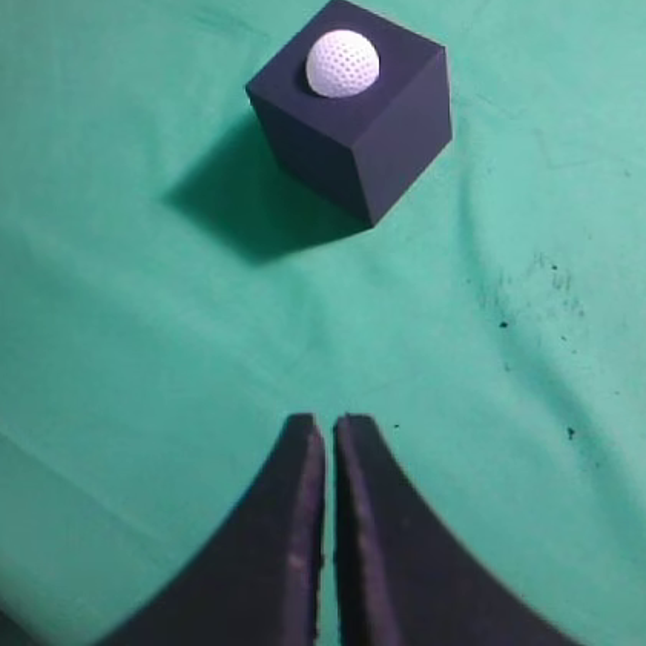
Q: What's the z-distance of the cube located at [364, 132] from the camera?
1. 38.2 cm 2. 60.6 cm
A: 1
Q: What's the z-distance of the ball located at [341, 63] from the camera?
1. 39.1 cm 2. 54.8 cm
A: 1
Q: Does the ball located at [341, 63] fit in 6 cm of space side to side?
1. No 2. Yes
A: 2
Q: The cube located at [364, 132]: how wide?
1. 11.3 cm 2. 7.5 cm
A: 1
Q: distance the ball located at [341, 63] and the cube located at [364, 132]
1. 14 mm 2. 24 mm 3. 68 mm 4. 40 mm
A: 4
